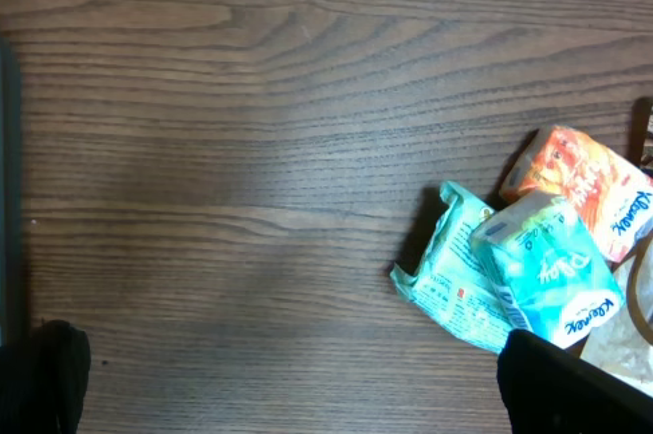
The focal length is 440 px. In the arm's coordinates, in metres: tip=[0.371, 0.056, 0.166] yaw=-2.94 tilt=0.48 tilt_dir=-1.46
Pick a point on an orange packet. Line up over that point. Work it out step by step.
Orange packet: at (570, 166)
Going straight down, the gripper lands at: (274, 254)
Error right in the image: about 0.170 m
Error up in the image: about 0.054 m
Image right, in the arm's axes = (cos(yaw), sin(yaw)) = (cos(-2.94), sin(-2.94)) = (-0.980, -0.200)
Image up, in the arm's axes = (-sin(yaw), cos(yaw)) = (0.200, -0.980)
Move = error right * image right + error up * image up = 0.170 * (-0.980, -0.200) + 0.054 * (0.200, -0.980) = (-0.156, -0.087) m
Goal = tip + move = (0.371, 0.056) + (-0.156, -0.087) = (0.215, -0.031) m
Length of the move = sqrt((-0.156)^2 + (-0.087)^2) = 0.179 m
Lined up before the move (within 0.02 m)? 0.179 >= 0.02, so no
